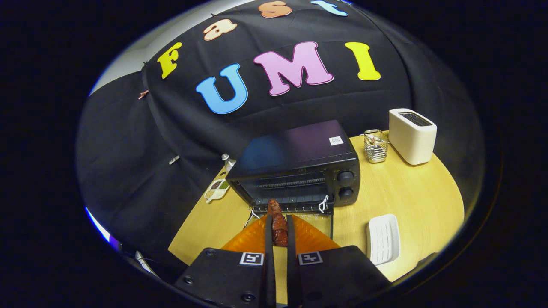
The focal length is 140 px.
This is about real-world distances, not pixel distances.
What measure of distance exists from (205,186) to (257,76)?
3.183 ft

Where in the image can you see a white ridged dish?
(384,239)

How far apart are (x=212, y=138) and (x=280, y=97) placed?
538 mm

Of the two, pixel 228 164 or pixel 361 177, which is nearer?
pixel 361 177

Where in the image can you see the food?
(278, 224)

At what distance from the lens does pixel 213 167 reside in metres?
0.984

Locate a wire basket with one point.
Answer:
(376, 146)

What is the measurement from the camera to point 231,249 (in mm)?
69

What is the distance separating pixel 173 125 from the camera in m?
0.815

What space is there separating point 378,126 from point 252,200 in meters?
0.820

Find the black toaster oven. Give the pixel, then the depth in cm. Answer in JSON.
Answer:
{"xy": [299, 171], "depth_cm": 27.6}

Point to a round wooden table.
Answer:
[411, 201]

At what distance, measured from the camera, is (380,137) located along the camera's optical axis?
457 mm

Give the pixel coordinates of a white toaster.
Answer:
(412,136)

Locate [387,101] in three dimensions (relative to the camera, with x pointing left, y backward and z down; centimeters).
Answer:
(-63.8, -55.8, -38.9)

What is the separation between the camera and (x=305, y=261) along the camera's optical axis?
0.180 feet

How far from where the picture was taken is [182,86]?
65.6cm

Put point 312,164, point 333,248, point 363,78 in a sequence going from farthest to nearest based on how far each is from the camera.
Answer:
point 363,78, point 312,164, point 333,248

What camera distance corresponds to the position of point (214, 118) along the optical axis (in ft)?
2.689

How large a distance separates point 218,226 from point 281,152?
397mm

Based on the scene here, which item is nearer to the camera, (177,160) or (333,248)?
(333,248)

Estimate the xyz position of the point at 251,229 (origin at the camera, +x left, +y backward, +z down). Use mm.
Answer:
(22, -101, 66)

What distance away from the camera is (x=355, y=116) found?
0.671 m
